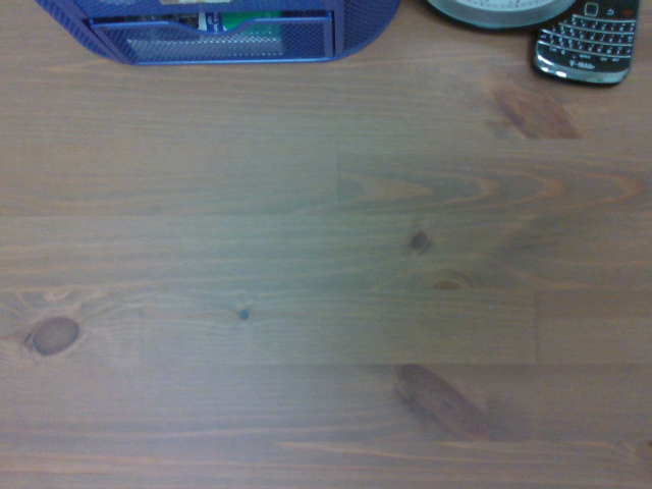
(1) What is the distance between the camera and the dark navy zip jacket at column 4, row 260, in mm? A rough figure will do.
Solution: I can't spot any dark navy zip jacket.
